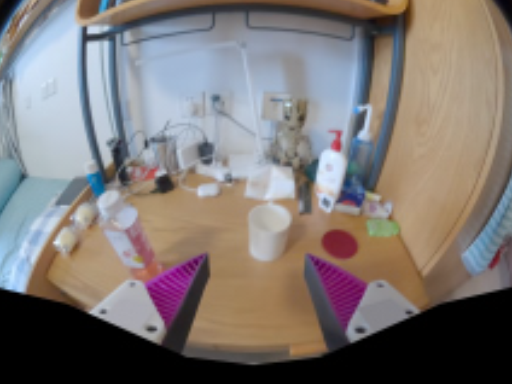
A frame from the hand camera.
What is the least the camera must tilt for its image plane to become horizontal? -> About 53 deg
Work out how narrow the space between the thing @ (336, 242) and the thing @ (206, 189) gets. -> About 28.7cm
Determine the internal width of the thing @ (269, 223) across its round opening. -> About 7.0cm
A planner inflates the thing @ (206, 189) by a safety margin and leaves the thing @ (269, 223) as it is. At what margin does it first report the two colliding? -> About 17.8cm
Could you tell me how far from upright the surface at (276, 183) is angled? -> About 23 deg
